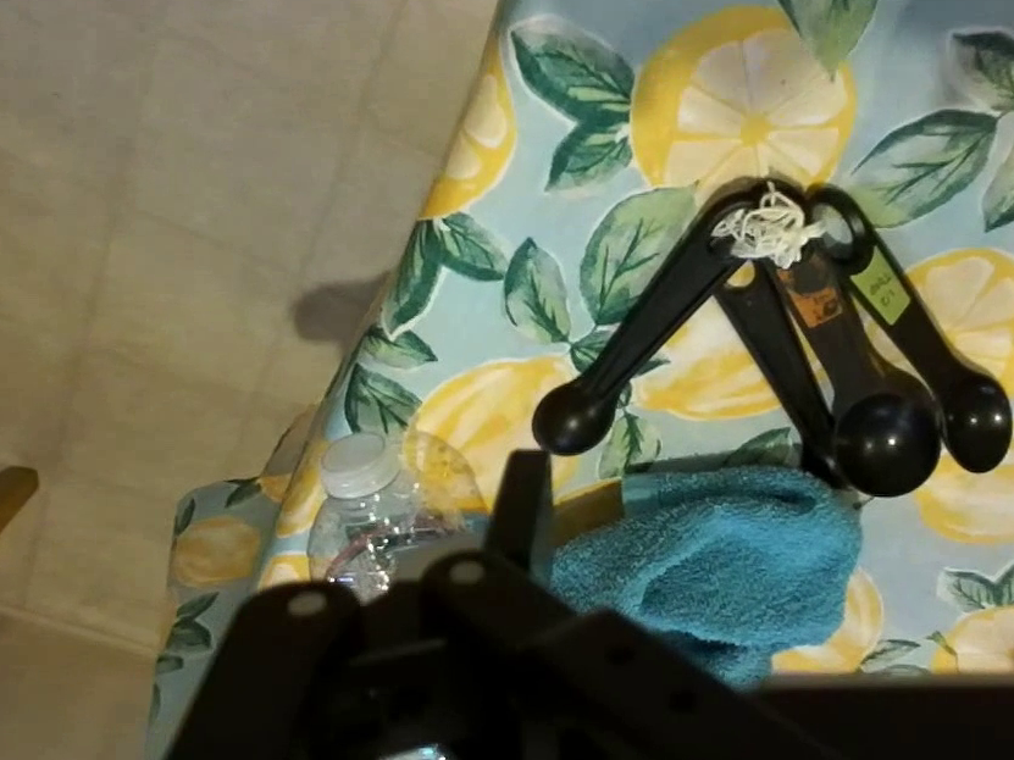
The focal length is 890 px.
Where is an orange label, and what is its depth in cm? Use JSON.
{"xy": [814, 304], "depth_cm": 32.4}
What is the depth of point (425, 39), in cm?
101.7
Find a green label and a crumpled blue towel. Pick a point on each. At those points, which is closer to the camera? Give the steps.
Green label: at (881, 286), depth ≈ 32.0 cm
Crumpled blue towel: at (726, 559), depth ≈ 36.2 cm
Depths: 32.0 < 36.2
Closer: green label
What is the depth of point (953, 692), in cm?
9.5
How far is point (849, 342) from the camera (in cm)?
33.1
